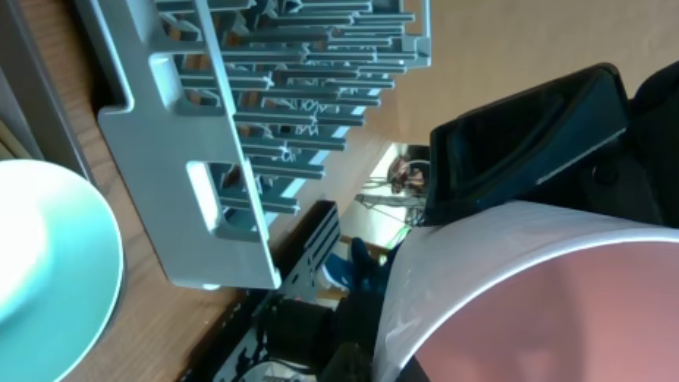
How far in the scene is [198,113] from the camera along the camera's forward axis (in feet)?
0.944

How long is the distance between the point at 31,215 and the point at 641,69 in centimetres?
81.4

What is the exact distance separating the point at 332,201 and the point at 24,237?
0.422 metres

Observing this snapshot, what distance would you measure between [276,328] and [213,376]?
0.075 m

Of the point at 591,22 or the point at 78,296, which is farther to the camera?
the point at 591,22

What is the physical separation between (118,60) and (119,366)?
8.60 inches

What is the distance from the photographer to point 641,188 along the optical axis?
0.157m

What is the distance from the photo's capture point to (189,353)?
42.6 cm

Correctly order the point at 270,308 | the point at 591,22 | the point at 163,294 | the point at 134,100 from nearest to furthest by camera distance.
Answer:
the point at 134,100
the point at 163,294
the point at 270,308
the point at 591,22

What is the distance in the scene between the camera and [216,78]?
0.267 m

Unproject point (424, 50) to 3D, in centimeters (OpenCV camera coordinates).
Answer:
(12.7, -20.9, 70.6)

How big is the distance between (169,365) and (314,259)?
238 millimetres

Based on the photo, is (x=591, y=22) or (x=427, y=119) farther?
(x=427, y=119)

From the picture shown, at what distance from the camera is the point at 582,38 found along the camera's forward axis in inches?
28.83

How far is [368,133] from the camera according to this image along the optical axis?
0.785 metres

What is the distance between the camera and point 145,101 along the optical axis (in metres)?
0.292

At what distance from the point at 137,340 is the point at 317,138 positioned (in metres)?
0.236

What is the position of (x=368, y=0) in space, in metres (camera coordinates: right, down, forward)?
(0.033, -0.208, 0.523)

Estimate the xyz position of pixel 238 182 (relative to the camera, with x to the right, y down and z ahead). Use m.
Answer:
(-0.068, -0.006, 0.330)

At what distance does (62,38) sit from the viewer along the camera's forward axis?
0.287 meters

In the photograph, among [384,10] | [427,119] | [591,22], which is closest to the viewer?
[384,10]

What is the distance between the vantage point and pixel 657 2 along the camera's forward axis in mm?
669

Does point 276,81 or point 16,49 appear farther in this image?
point 276,81
